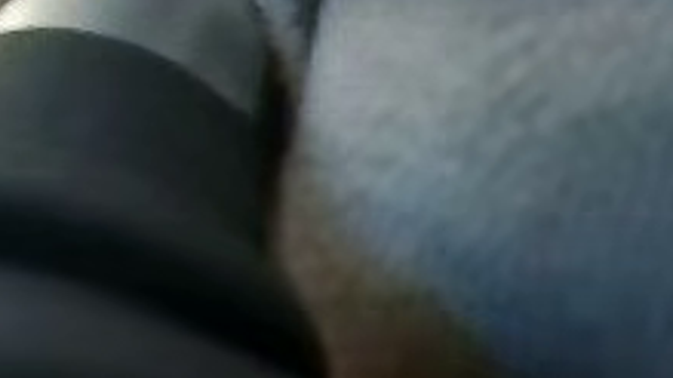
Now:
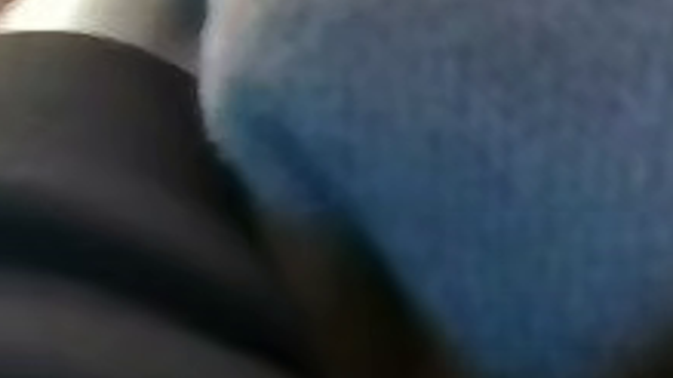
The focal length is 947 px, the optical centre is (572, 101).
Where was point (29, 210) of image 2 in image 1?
on the gripper
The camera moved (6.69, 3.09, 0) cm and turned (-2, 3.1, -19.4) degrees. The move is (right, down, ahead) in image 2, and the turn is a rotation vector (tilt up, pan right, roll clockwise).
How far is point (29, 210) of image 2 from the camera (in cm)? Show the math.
Same point in image 1: it moves with the camera, so can't triangulate
Depth ≈ 5.0 cm
